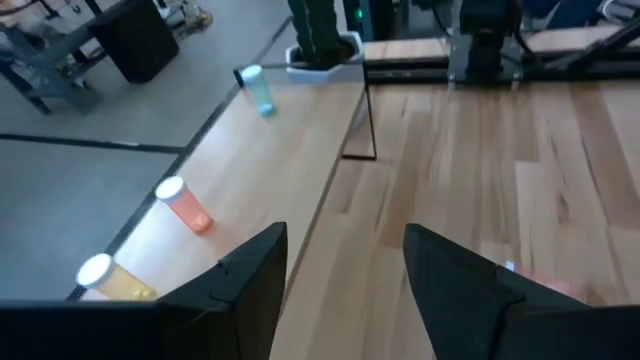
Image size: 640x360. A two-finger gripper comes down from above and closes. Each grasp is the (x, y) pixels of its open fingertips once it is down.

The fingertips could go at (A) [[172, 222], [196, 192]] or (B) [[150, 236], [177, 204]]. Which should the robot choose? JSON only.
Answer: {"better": "A", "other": "finger_hits_object"}

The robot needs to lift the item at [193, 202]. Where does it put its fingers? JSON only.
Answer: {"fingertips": [[165, 223], [207, 191]]}

